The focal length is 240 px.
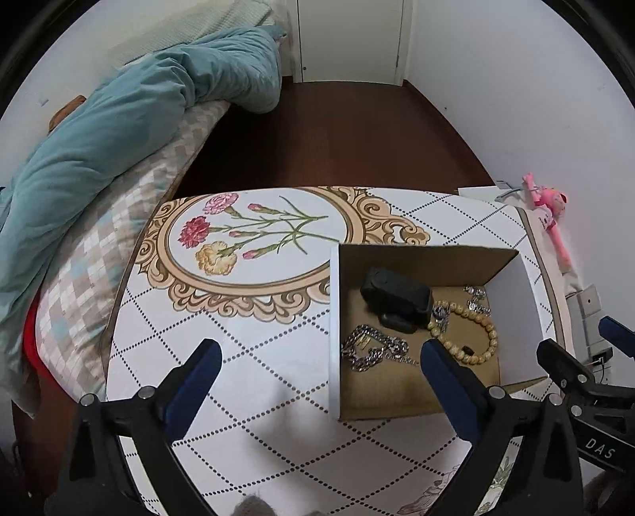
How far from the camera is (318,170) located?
0.969 metres

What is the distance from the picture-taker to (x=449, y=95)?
3.334ft

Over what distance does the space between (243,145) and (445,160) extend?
1.030m

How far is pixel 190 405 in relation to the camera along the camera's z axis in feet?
0.239

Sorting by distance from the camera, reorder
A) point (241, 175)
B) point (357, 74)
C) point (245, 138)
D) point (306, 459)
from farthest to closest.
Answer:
point (357, 74), point (245, 138), point (241, 175), point (306, 459)

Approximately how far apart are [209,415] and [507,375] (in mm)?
283

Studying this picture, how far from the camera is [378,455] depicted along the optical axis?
0.158m

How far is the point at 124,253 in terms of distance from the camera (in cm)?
27.0

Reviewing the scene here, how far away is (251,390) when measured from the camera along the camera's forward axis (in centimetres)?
18.8

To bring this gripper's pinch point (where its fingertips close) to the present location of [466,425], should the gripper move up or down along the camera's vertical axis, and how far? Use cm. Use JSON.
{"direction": "down", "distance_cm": 1.8}

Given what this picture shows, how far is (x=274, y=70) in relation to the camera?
845 millimetres

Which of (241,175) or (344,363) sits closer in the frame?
(344,363)

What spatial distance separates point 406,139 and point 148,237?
4.179 feet

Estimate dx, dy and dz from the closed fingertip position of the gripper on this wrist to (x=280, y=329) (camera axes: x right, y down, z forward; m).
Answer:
(-0.035, 0.019, 0.085)

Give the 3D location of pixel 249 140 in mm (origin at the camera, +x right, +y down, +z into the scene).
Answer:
(-365, -675, 1111)

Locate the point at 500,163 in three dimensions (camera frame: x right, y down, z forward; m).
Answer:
(0.788, -0.466, 0.773)

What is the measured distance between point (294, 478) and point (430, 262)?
21.8 cm

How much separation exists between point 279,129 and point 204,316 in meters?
1.240

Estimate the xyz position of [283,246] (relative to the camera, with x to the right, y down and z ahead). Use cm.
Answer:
(-3.9, -2.5, 25.9)

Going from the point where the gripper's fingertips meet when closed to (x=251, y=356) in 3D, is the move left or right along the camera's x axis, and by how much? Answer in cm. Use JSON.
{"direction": "left", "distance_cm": 6.1}

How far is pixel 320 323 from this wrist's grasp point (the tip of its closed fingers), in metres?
0.088

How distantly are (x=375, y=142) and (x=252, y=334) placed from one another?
1.166 m

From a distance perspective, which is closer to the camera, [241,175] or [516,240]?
[516,240]

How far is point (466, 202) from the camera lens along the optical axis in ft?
0.949

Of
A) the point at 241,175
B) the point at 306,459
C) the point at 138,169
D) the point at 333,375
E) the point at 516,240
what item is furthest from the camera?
the point at 241,175

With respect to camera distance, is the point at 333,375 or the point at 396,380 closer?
the point at 333,375

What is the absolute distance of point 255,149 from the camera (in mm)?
1066
